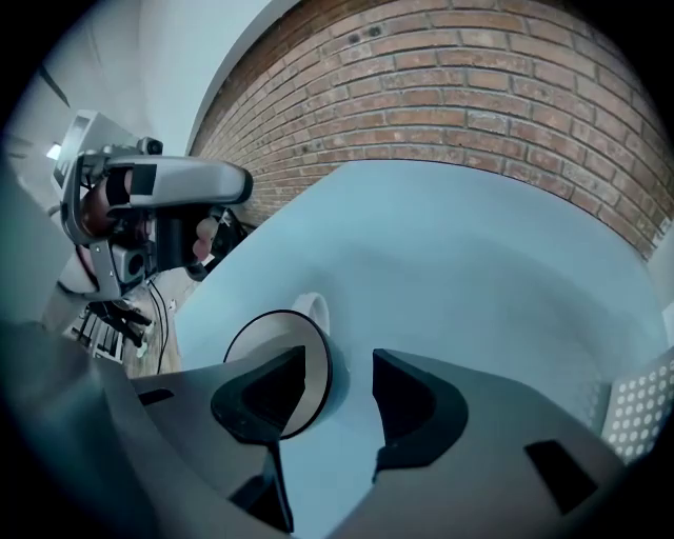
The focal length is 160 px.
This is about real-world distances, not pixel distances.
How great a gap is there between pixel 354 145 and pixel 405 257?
566 mm

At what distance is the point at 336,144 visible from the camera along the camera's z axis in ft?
1.857

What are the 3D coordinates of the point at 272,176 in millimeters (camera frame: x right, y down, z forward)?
(-461, -680, 990)

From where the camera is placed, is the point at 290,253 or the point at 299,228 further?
the point at 299,228

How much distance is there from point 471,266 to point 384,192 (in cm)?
26.5

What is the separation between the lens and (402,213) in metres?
0.291

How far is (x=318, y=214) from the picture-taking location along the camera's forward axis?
0.368 m

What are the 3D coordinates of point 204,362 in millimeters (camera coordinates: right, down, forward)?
(-223, 154, 200)

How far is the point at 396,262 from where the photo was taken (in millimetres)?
226

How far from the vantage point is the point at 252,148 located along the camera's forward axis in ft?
2.835

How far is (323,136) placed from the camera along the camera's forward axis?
56.3 centimetres

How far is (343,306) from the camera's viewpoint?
0.206 m

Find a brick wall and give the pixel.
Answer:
(473, 94)

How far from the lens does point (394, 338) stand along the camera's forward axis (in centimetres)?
16.5

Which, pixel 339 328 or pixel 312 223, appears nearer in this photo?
pixel 339 328

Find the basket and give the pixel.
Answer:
(641, 404)

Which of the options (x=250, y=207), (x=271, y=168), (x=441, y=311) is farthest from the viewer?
(x=250, y=207)

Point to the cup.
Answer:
(317, 384)

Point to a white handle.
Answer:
(311, 310)

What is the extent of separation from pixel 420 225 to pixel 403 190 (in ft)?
0.477

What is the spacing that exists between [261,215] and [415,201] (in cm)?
177.5
